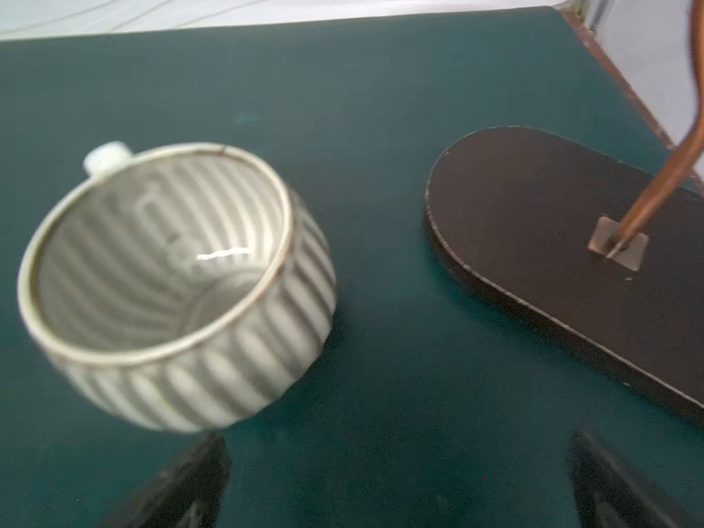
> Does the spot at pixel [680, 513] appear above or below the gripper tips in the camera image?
below
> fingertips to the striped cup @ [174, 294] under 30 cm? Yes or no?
yes
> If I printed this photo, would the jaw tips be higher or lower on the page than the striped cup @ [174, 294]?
lower
